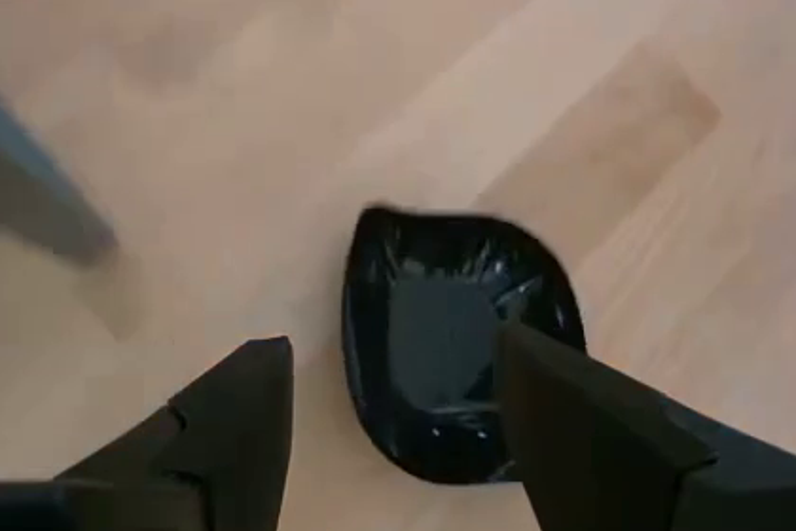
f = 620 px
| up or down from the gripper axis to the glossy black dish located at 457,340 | down |
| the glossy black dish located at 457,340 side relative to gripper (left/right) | right |
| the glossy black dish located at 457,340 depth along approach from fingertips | 8.7 cm |
